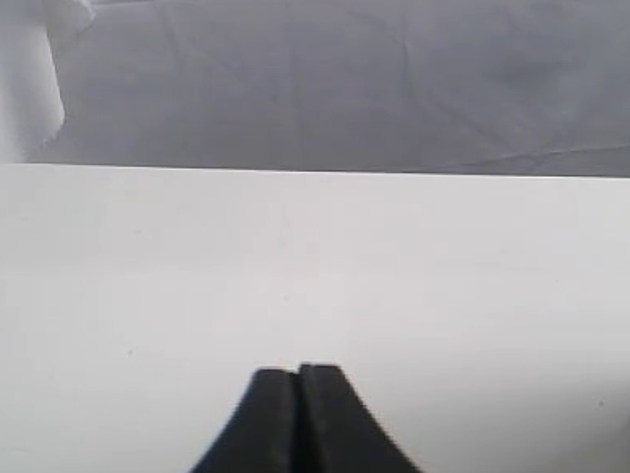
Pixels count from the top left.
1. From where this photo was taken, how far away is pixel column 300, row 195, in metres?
0.632 m.
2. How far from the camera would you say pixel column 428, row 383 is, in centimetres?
42.2 cm.
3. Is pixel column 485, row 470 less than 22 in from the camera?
Yes.
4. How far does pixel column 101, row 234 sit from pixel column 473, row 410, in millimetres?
309 mm.
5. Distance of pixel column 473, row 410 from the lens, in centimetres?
40.3 cm.
